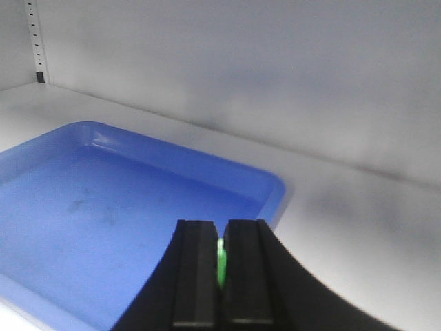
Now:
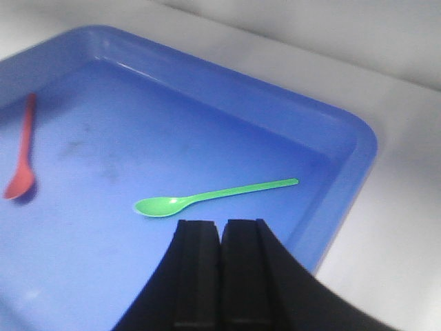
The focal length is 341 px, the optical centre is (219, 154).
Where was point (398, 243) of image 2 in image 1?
[300, 247]
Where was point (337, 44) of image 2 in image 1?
[259, 131]
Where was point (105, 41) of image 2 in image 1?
[92, 131]
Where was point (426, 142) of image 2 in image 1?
[317, 190]
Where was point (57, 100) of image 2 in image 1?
[59, 174]
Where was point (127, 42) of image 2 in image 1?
[110, 132]
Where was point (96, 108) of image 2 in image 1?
[91, 178]
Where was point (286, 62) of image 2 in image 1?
[225, 143]
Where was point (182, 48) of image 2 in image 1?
[149, 135]
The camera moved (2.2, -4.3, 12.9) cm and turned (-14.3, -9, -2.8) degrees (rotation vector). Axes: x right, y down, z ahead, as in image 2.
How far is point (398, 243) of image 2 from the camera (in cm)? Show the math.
Same point in image 1: (300, 247)
Lens distortion: small
Corrected for the turn = (300, 247) rotated by (14.3, 9, 2.8) degrees = (352, 167)
Disparity in y = 167 - 243 = -76 px
Pixels from centre = 167 - 154 = 13 px
Depth = (focal length * move down - pixels from centre * move ahead) / disparity = (341 * (-4.3) - 13 * 12.9) / (-76) = (-1466.3 - 167.7) / (-76) = -1634 / (-76) = 21.5 cm
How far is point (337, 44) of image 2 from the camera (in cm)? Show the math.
Same point in image 1: (259, 131)
Lens distortion: small
Corrected for the turn = (259, 131) rotated by (14.3, 9, 2.8) degrees = (322, 43)
Disparity in x = 322 - 337 = -15 px
Pixels from centre = 322 - 219 = 103 px
Depth = (focal length * move right - pixels from centre * move ahead) / disparity = (341 * 2.2 - 103 * 12.9) / (-15) = (750.2 - 1328.7) / (-15) = -578.5 / (-15) = 38.6 cm
